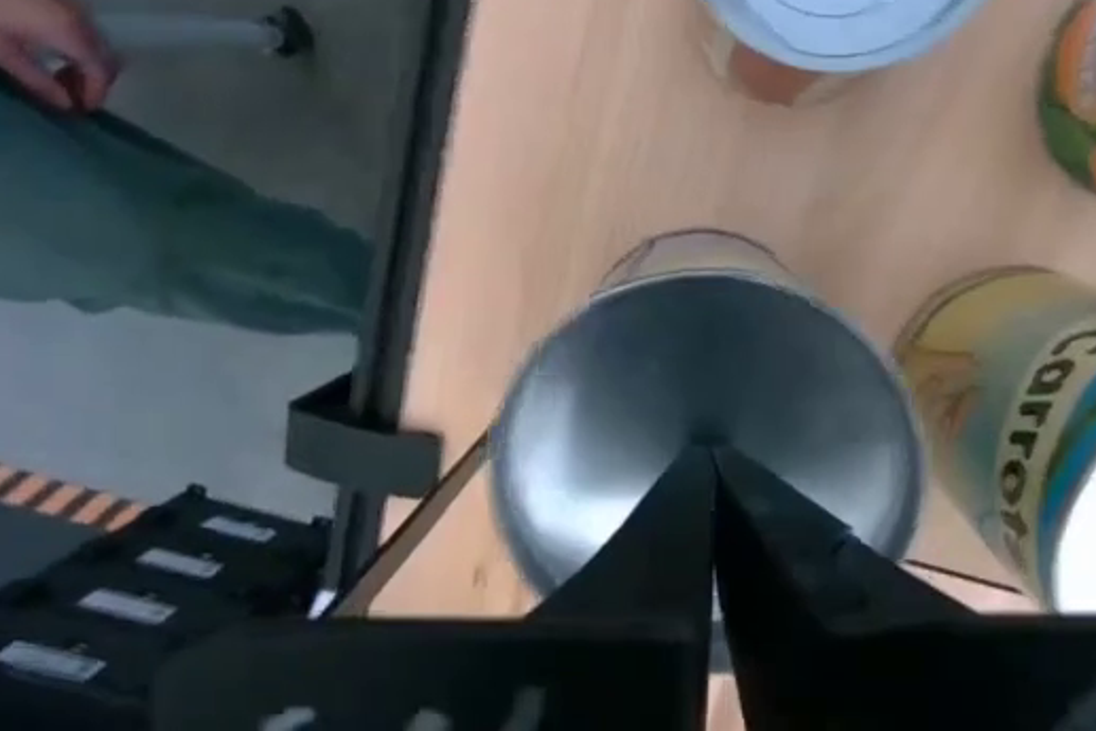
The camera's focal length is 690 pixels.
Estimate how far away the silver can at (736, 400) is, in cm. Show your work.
Real size ≈ 6.5 cm
Opposite edges: (491, 426), (898, 384)
Size in the image = √((898 − 491)² + (426 − 384)²) = 409 px
Depth = focal length × real size / size in the image = 690 × 6.5 / 409 = 11.0 cm
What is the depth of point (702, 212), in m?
0.204
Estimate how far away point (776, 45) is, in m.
0.136
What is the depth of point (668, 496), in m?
0.085
